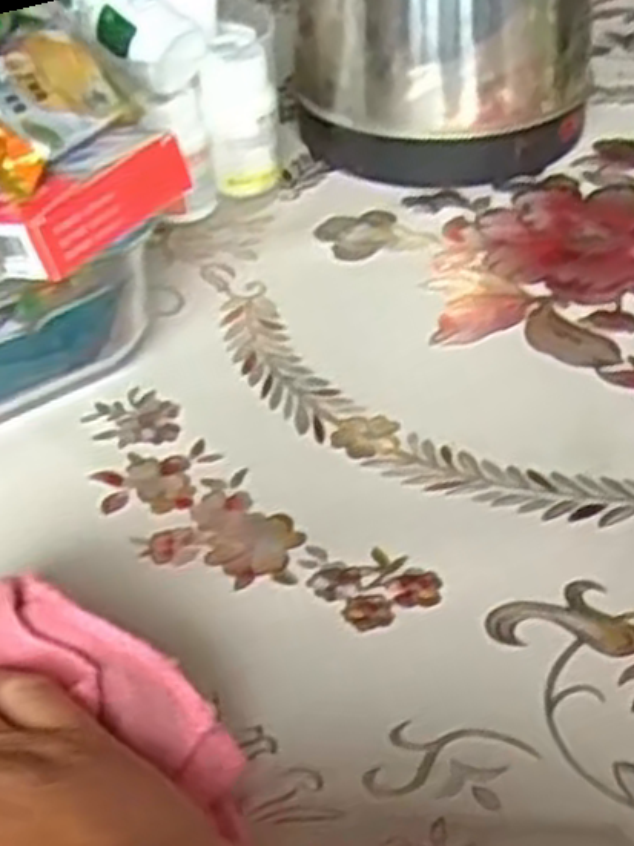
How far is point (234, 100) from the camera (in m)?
0.547
